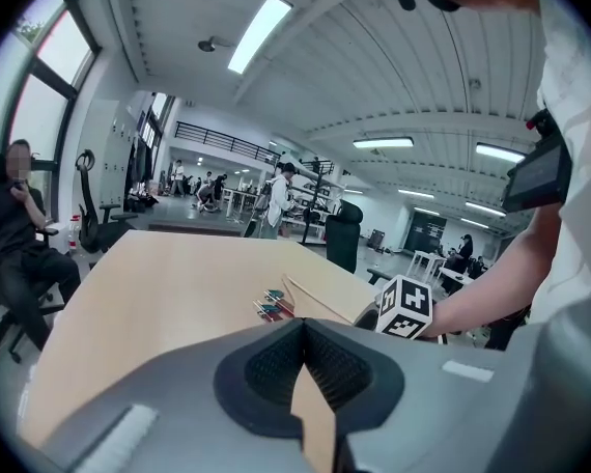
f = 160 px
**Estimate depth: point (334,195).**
roughly 4.35 metres

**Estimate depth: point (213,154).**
roughly 4.70 metres

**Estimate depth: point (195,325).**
roughly 0.26 metres

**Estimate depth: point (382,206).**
roughly 4.71 metres

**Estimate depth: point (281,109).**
roughly 2.67 metres

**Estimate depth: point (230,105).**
roughly 2.45 metres

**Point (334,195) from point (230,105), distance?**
roughly 3.36 metres

